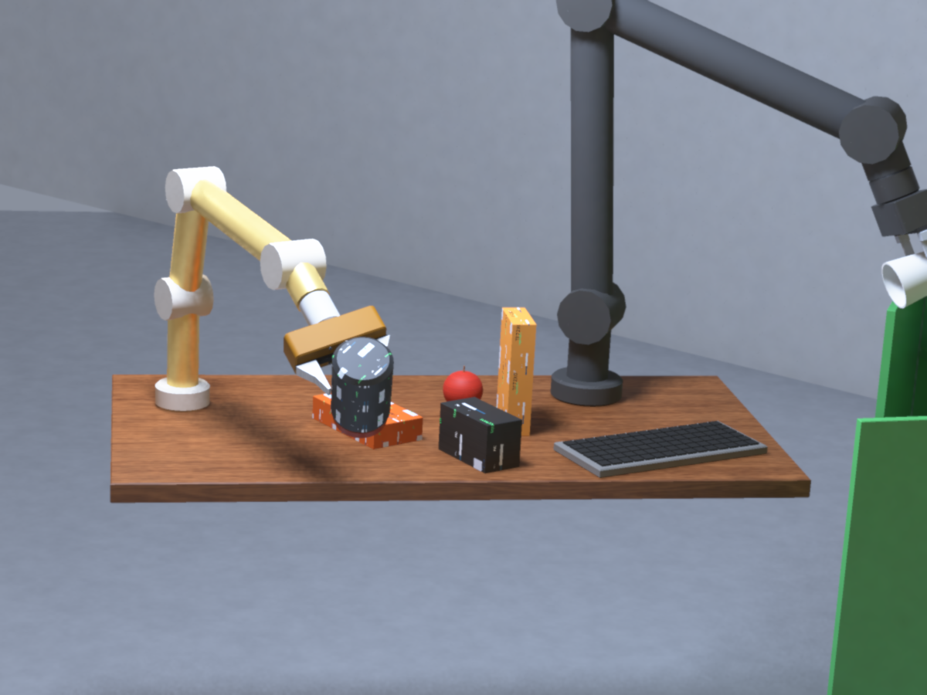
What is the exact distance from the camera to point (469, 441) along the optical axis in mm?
3060

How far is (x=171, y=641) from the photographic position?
13.489ft

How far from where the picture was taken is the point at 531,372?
3181mm

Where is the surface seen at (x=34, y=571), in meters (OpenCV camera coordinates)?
(-0.903, 0.471, 4.413)

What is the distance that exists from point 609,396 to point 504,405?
230 millimetres

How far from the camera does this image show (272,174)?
712.2 cm

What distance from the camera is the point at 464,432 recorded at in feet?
10.06

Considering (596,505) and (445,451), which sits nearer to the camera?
(445,451)

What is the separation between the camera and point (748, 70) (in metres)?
3.17

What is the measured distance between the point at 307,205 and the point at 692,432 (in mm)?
3980

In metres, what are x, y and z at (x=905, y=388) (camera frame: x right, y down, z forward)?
(0.780, 0.073, 3.696)

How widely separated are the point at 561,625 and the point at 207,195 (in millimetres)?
1546

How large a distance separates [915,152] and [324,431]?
2.94 meters

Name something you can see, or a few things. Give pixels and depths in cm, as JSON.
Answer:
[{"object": "box", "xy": [517, 364], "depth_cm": 317.4}]

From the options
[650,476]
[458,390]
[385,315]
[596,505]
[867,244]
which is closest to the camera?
[650,476]

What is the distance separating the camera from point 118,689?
3898 millimetres

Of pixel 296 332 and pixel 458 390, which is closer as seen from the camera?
pixel 296 332

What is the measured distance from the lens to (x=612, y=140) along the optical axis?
3.30m
